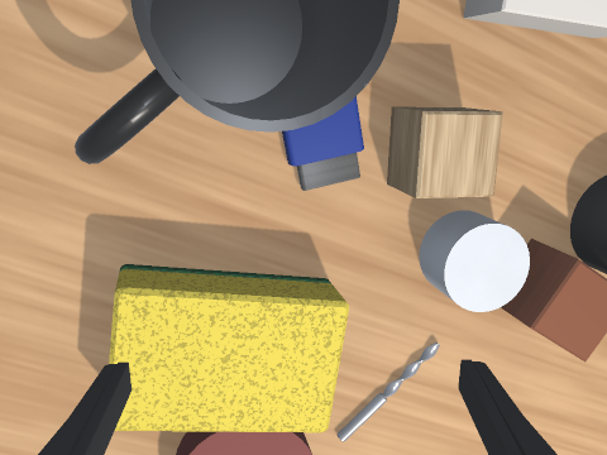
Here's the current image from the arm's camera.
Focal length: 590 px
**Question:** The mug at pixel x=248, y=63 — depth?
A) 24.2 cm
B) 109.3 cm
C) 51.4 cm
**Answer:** A) 24.2 cm

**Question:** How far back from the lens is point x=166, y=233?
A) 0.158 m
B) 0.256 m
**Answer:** B) 0.256 m

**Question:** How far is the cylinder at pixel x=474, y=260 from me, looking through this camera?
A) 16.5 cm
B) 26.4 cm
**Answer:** B) 26.4 cm

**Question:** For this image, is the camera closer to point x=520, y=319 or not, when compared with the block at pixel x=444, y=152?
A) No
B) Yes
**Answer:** A) No

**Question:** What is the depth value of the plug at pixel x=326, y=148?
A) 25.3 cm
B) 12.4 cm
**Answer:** A) 25.3 cm

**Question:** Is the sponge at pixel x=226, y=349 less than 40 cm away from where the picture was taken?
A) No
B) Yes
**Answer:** B) Yes

